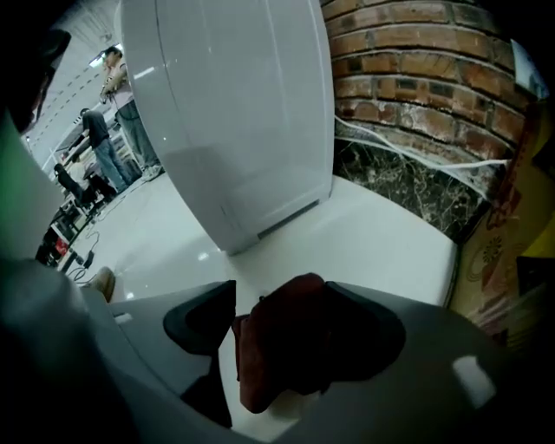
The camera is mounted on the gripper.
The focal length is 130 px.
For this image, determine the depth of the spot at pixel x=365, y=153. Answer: 276 millimeters.
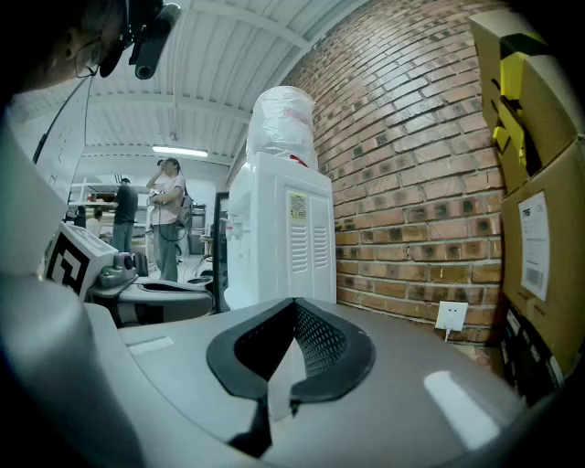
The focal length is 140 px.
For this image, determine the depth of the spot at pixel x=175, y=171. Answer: 1291 millimeters.
